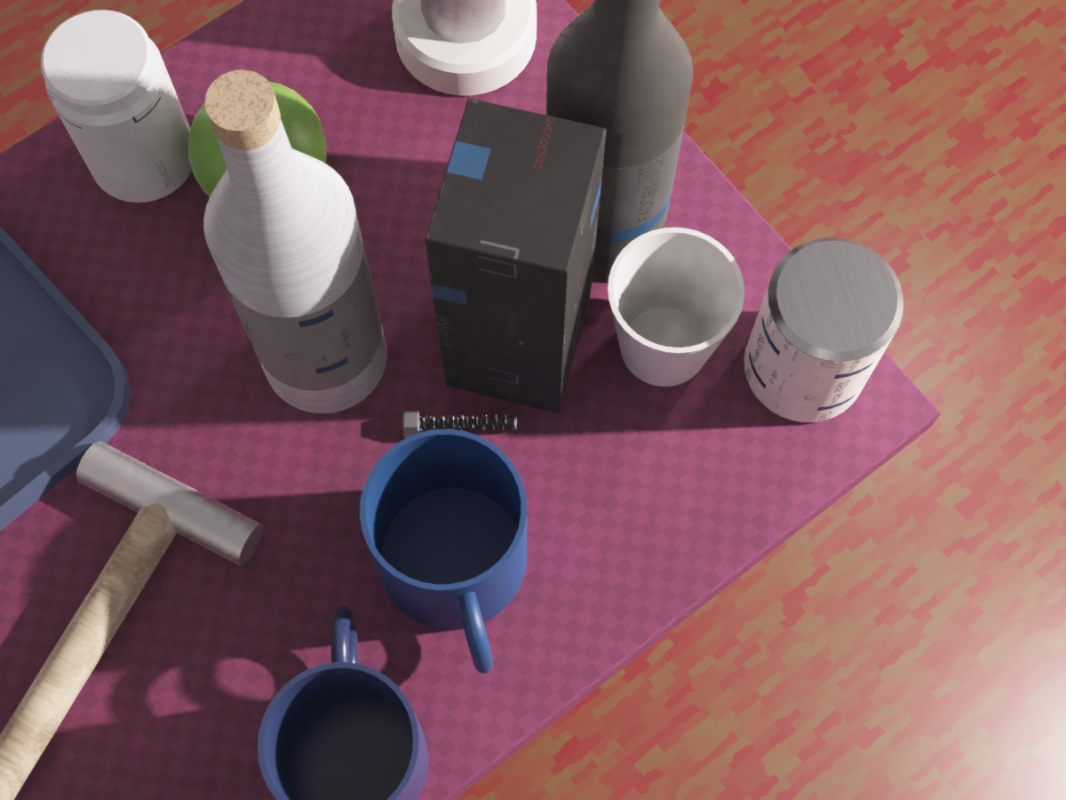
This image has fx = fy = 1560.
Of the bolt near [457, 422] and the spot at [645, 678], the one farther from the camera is the spot at [645, 678].
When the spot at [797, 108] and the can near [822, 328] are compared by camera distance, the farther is the spot at [797, 108].
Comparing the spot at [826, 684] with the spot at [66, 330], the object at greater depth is the spot at [826, 684].
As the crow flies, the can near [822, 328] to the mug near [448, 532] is 247mm.
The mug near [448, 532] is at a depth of 914mm.
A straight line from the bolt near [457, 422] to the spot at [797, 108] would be 1231mm long.
